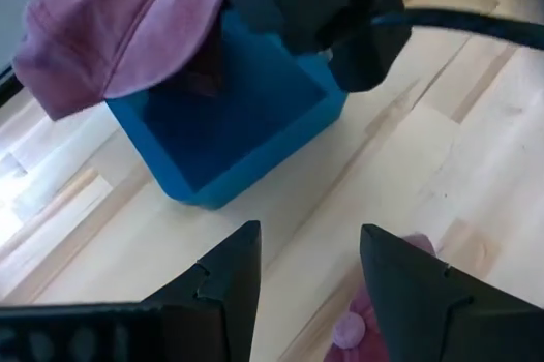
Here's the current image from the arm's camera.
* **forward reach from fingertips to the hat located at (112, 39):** 15cm
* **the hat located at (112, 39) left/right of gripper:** Left
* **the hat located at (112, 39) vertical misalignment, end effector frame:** 7cm up
